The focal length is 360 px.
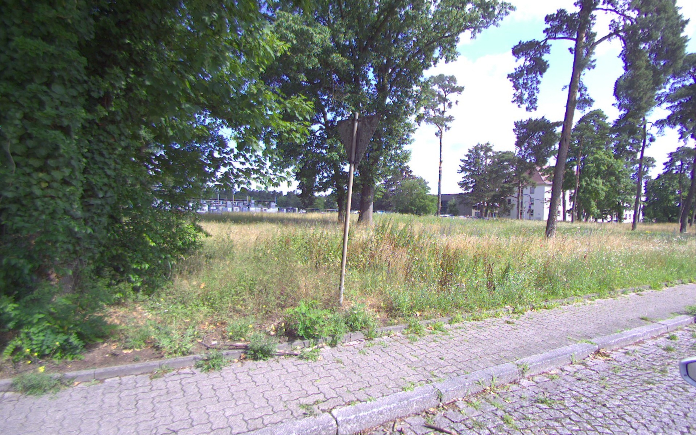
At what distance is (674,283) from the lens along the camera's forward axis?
842 centimetres

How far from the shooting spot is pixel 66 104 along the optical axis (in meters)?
3.44

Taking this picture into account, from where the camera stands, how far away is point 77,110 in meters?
3.44

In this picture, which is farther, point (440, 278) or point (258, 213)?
point (258, 213)

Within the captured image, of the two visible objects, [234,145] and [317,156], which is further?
[317,156]

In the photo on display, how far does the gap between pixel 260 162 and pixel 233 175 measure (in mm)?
744

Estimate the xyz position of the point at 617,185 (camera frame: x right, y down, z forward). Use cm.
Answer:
(5538, -686, 7419)

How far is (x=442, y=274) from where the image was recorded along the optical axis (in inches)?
247

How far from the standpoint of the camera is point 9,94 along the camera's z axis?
3176 mm

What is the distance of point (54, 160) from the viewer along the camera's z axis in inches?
142

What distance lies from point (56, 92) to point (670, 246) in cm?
1456

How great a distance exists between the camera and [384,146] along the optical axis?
29070 mm

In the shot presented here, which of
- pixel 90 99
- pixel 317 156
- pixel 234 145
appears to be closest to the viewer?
pixel 90 99

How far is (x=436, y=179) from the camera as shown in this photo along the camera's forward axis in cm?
5465

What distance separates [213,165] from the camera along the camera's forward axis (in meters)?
7.30

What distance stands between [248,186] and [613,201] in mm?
87210

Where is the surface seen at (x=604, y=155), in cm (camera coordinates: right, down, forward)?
(4609, -1131, 6482)

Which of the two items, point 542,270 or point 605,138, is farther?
point 605,138

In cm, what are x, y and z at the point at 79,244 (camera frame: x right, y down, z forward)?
(-309, 27, 407)

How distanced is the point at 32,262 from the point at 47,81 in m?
1.78

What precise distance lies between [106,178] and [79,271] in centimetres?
111

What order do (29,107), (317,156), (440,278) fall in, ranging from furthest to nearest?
(317,156), (440,278), (29,107)

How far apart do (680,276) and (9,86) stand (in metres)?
13.1
